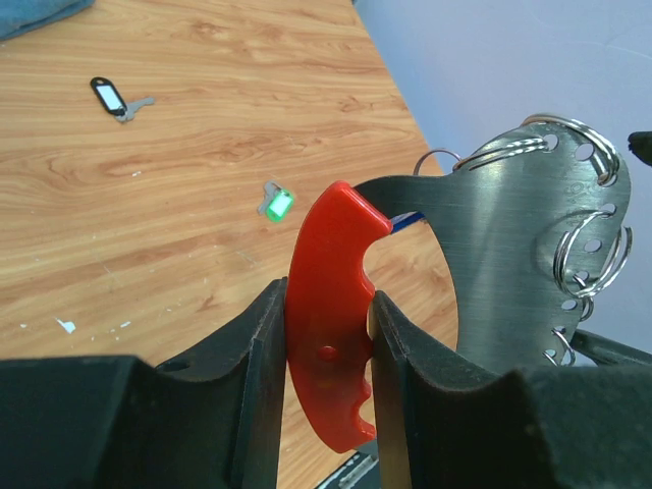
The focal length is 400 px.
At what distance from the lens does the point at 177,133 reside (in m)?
0.442

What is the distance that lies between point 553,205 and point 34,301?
36.3 centimetres

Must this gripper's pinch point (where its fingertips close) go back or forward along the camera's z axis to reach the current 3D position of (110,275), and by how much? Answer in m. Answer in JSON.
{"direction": "forward", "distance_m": 0.198}

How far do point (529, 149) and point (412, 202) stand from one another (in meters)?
0.029

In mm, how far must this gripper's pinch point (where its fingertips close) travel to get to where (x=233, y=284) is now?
282

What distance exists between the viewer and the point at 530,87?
65.0 cm

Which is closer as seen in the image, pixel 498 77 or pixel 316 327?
pixel 316 327

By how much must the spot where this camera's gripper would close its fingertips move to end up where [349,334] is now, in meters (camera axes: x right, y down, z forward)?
(0.006, 0.008, -0.026)

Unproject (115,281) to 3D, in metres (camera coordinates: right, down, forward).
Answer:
(-0.191, 0.030, 0.349)

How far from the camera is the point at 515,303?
0.370 ft

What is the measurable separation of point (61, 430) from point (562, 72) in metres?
0.753

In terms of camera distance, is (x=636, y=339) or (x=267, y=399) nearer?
(x=267, y=399)

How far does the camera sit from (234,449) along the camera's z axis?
0.069 metres

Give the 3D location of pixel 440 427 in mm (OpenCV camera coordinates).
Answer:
(15, 25, 54)

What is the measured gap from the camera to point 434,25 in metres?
0.736

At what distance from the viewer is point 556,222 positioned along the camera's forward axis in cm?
9.8

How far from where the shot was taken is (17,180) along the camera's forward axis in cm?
33.4

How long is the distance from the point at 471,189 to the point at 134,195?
0.372m

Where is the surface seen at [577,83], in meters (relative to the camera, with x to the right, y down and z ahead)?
(0.376, -0.254, 0.604)

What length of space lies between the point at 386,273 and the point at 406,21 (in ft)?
1.742

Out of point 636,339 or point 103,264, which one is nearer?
point 103,264

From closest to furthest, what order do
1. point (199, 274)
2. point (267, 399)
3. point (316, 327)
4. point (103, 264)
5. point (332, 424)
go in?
point (267, 399)
point (316, 327)
point (332, 424)
point (103, 264)
point (199, 274)

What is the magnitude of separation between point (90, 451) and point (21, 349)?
13.43 inches

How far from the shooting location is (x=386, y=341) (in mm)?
99

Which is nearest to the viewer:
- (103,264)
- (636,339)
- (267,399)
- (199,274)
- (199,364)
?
(199,364)

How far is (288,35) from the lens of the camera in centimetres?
62.8

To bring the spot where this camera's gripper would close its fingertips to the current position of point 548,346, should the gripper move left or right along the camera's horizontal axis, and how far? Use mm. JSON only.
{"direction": "right", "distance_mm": 66}
